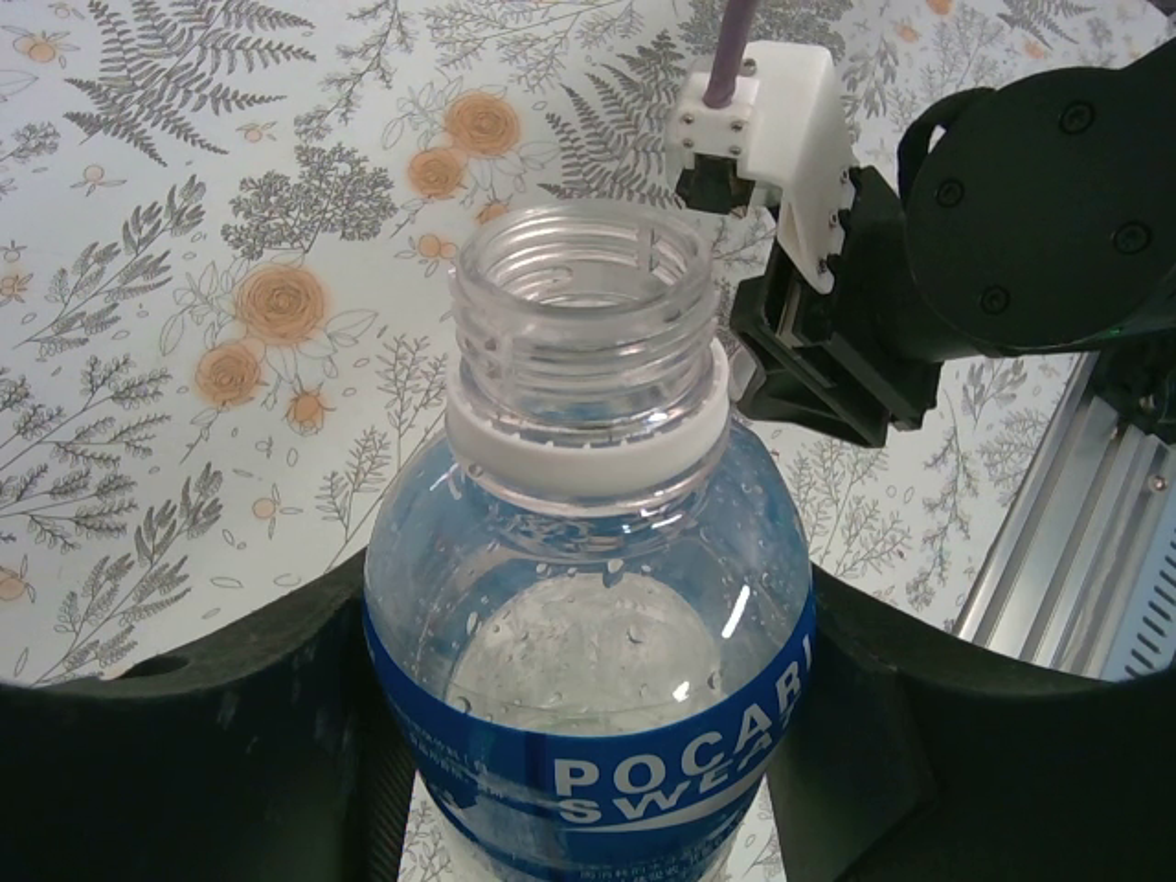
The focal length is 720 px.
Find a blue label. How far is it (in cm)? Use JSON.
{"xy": [634, 807], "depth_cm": 9.2}
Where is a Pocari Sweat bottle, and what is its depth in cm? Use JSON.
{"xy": [590, 583], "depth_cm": 9.5}
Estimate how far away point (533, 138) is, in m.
0.40
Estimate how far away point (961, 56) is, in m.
0.49
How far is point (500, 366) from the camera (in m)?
0.09
